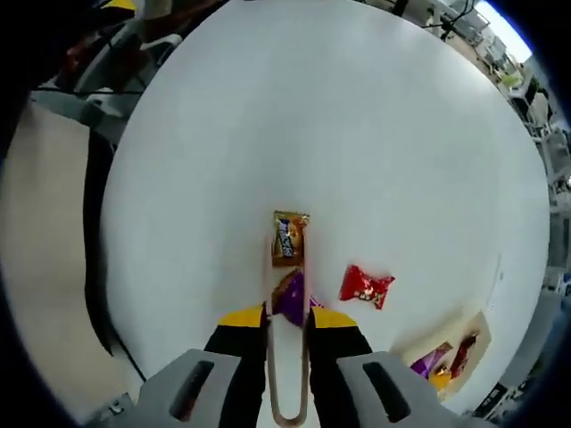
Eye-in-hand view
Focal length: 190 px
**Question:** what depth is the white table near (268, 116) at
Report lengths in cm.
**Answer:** Approximately 15.2 cm.

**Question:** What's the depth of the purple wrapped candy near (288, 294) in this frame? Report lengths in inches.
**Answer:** Roughly 5.1 in.

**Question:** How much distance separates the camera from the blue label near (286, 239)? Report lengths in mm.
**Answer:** Looks like 136 mm.

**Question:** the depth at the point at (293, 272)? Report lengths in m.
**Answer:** The camera is 0.140 m from the point at (293, 272).

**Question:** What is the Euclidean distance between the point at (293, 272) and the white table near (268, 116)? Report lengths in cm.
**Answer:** My estimate is 13.6 cm.

